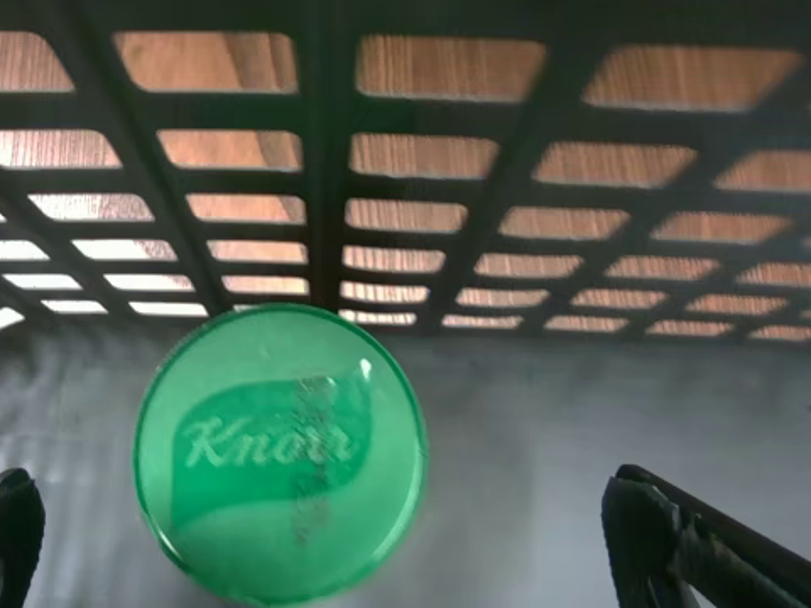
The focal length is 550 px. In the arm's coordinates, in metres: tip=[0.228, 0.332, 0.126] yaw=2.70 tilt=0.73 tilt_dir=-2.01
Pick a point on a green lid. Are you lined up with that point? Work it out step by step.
Green lid: pixel (281, 446)
Where the gripper would land if it went straight down: (321, 492)
Offset right in the picture ≈ -0.009 m
Offset up in the picture ≈ 0.009 m
Picture right, in the arm's axes = (cos(yaw), sin(yaw)) = (cos(2.70), sin(2.70)) = (-0.904, 0.427)
Picture up, in the arm's axes = (-sin(yaw), cos(yaw)) = (-0.427, -0.904)
Move = offset right · picture right + offset up · picture up = -0.009 · (-0.904, 0.427) + 0.009 · (-0.427, -0.904) = (0.004, -0.012) m
New position = tip + move = (0.228, 0.332) + (0.004, -0.012) = (0.232, 0.320) m
Length of the move = √(0.004² + (-0.012)²) = 0.013 m
Lined up (within 0.02 m)? 0.013 < 0.02, so yes
